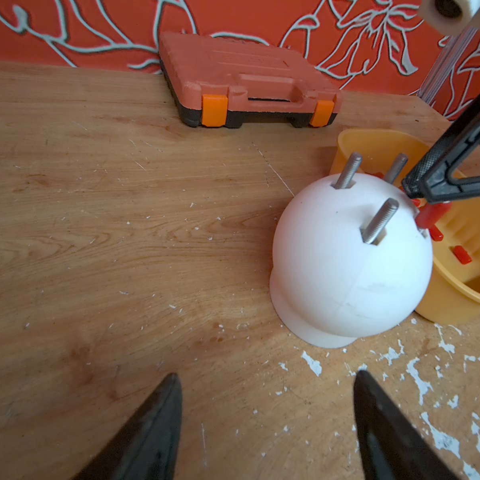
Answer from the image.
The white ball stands 117 mm high.
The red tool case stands 59 mm high.
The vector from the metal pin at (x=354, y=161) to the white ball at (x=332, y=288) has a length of 74 mm.
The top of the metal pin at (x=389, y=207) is 132 mm above the tabletop.
